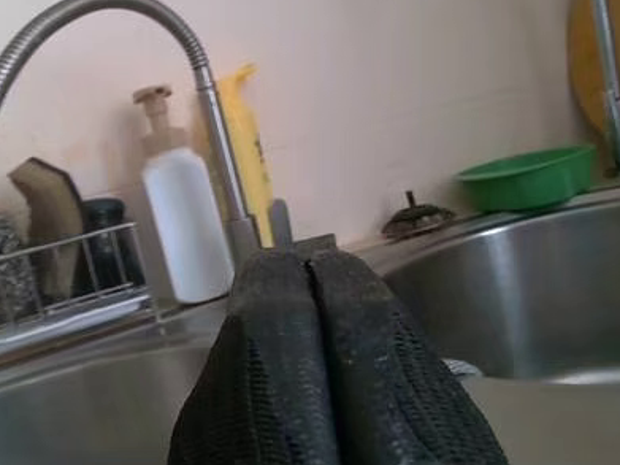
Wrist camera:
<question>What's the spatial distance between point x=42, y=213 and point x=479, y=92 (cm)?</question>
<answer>It's about 49.6 centimetres.</answer>
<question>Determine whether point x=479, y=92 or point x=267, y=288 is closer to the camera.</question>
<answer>The closer one is point x=267, y=288.</answer>
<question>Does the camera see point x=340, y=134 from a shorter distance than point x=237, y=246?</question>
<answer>No</answer>
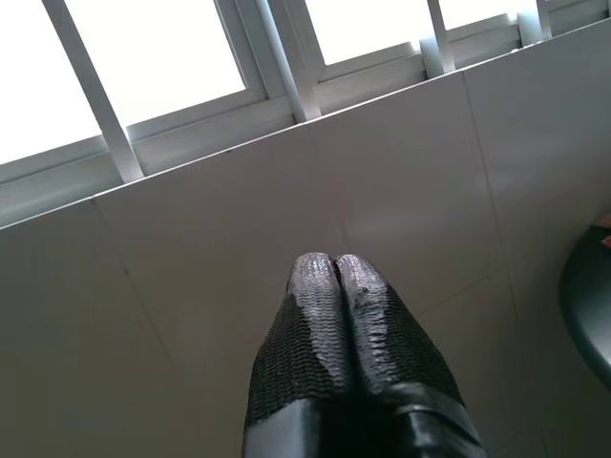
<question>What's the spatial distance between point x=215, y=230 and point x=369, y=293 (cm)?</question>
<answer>It's about 27.6 centimetres.</answer>
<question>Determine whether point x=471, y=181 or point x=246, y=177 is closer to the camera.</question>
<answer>The closer one is point x=246, y=177.</answer>
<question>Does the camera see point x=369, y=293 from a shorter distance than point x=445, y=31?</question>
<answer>Yes</answer>
